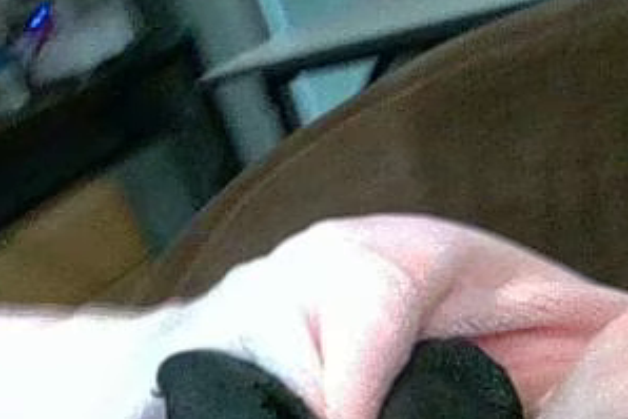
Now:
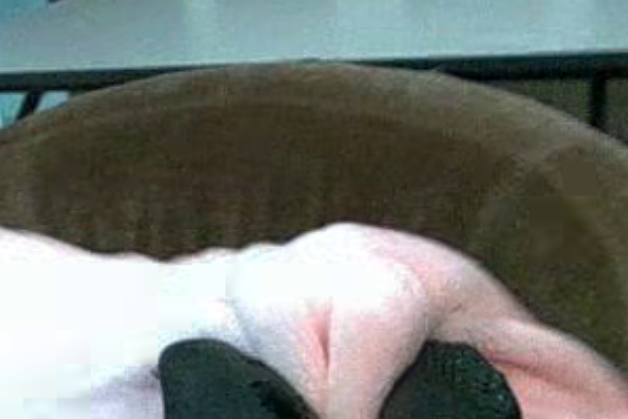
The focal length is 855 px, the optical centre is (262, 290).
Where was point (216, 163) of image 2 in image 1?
out of view
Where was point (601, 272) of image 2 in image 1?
out of view
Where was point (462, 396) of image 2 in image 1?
on the gripper
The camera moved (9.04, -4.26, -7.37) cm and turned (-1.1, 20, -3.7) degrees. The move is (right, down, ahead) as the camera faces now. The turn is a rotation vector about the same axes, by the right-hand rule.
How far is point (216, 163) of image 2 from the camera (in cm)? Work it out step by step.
Same point in image 1: out of view, so can't triangulate
Depth by eye ≈ 72.7 cm
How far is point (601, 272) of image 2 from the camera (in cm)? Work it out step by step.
Same point in image 1: out of view, so can't triangulate
Depth by eye ≈ 49.9 cm
